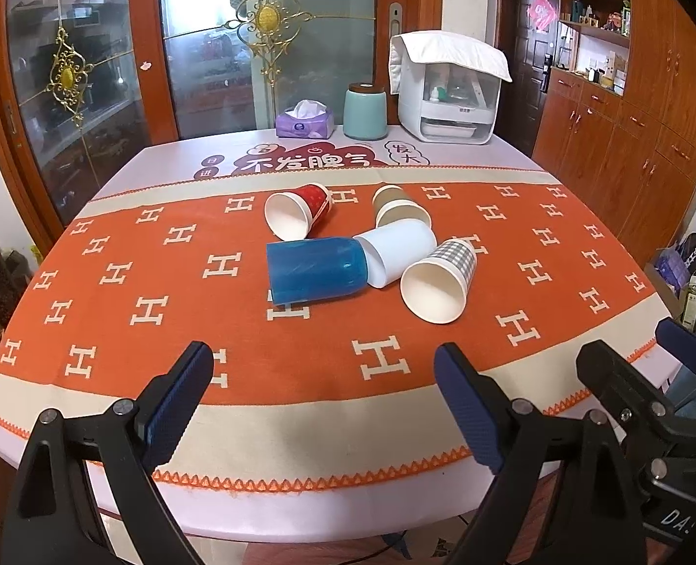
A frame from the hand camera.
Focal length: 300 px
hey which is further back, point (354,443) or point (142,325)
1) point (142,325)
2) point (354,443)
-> 1
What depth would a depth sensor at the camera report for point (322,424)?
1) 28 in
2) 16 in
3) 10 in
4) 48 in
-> 3
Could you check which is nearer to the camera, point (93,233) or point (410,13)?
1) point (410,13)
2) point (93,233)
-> 2
